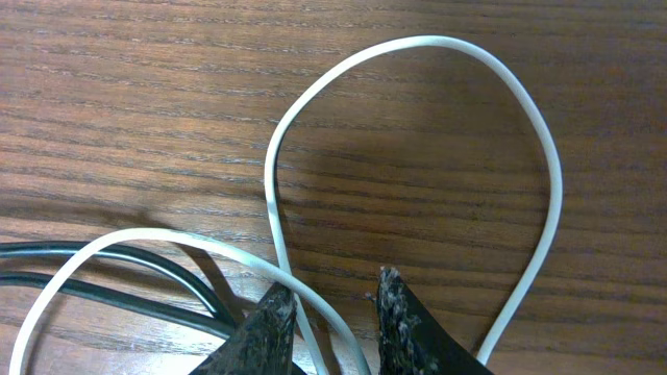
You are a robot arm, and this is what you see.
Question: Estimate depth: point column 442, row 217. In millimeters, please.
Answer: Approximately 109mm.

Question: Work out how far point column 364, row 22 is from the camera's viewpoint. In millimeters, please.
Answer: I'd estimate 112mm.

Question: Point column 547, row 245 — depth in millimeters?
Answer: About 106mm.

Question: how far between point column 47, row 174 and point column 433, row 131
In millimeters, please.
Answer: I'd say 130mm.

